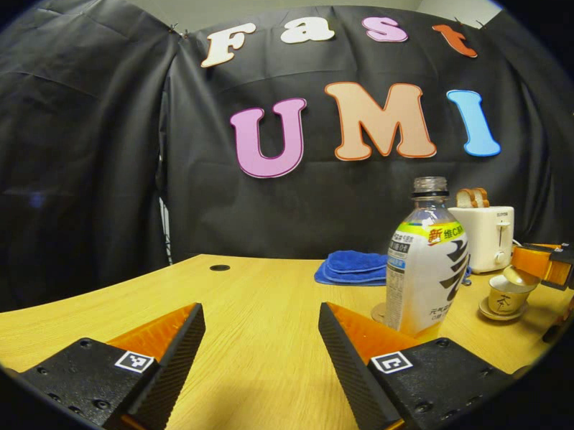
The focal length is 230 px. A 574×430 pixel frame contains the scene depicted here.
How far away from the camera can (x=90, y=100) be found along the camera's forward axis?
56.5cm

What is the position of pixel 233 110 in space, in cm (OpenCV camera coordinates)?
(-21.1, -48.8, 83.4)

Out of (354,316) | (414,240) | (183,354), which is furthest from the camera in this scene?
(414,240)

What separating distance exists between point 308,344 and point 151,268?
839 mm

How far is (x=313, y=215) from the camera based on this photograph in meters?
0.770

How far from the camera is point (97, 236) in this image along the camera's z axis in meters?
0.662

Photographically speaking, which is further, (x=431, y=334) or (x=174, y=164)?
(x=174, y=164)

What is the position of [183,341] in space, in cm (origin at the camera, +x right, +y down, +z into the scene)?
(-5.1, 7.5, 9.3)

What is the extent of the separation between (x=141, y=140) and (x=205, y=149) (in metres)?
0.310

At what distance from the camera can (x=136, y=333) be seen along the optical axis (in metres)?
0.086

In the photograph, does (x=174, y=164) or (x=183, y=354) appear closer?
(x=183, y=354)

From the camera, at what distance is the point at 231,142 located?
835 millimetres

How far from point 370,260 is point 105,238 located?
93.1cm

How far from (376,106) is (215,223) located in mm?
781

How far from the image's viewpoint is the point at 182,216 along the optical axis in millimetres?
868

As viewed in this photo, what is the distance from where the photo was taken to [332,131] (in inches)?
29.22

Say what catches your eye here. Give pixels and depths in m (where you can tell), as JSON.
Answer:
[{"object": "teacup", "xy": [505, 296]}, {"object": "bench", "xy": [249, 374], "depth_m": 0.203}, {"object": "uncapped water bottle", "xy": [425, 260]}]

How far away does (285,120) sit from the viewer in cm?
78.1
